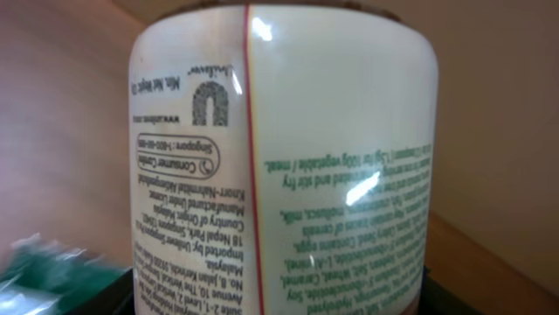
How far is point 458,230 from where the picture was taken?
1.531 ft

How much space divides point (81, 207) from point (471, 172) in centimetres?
44.8

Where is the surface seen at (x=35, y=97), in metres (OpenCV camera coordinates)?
(-0.263, -0.064, 0.305)

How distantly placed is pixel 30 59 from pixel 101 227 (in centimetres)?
20.7

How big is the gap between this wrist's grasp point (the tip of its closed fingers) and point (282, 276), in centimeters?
4.6

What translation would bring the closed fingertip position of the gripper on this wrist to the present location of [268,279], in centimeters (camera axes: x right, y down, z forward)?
(-0.1, -1.3, -4.4)

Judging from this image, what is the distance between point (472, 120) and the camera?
0.954ft

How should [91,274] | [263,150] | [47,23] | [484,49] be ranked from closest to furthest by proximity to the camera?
[263,150]
[484,49]
[91,274]
[47,23]

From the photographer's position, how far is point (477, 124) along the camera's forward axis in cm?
29.2

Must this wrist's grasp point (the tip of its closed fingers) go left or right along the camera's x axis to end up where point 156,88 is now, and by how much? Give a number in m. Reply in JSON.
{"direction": "left", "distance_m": 0.023}

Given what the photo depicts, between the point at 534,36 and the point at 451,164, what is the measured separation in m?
0.18

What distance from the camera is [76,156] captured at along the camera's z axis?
0.30 meters

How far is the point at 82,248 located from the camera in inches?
10.87

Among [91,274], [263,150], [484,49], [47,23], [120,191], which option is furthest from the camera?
[47,23]

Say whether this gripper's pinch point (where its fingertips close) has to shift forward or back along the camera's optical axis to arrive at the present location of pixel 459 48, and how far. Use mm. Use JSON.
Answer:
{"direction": "forward", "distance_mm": 144}

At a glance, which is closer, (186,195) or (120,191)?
(186,195)

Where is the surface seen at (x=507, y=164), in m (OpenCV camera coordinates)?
(0.260, 0.010, 0.317)

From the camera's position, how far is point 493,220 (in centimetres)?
41.0

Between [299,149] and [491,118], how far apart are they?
0.31 metres

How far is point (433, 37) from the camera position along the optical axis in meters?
0.24

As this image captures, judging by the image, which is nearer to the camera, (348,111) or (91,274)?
(348,111)

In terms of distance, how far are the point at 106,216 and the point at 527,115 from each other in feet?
1.39

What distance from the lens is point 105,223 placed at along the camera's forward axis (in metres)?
0.29

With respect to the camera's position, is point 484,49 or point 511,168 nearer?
point 484,49

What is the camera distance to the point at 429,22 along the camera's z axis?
0.766 ft

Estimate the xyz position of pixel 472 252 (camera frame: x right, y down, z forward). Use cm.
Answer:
(33.6, 16.5, 48.1)

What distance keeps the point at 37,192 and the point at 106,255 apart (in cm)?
9.2
